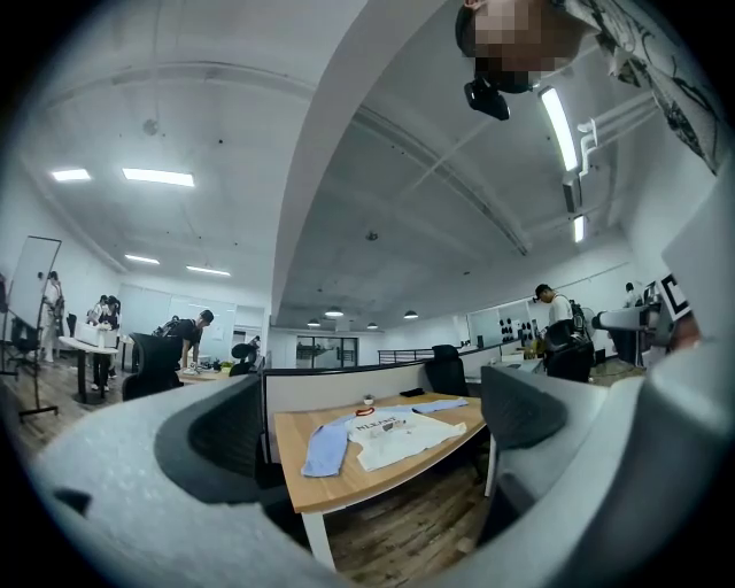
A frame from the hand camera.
In this picture, how far from the camera is pixel x=457, y=180? I need it in meters. approx. 2.14 m
Depth comparison between pixel x=447, y=233 and pixel x=393, y=131: which is farther? pixel x=447, y=233
Say whether pixel x=450, y=161 is located less than 4 m from the camera that shot this. Write 1 for yes and 0 for no. 1
what depth is pixel x=481, y=314 at
I need it in meters. approx. 5.79 m
Is it the case that pixel x=443, y=368 is closer to the camera than pixel x=409, y=420? Write 1 for yes and 0 for no. 0
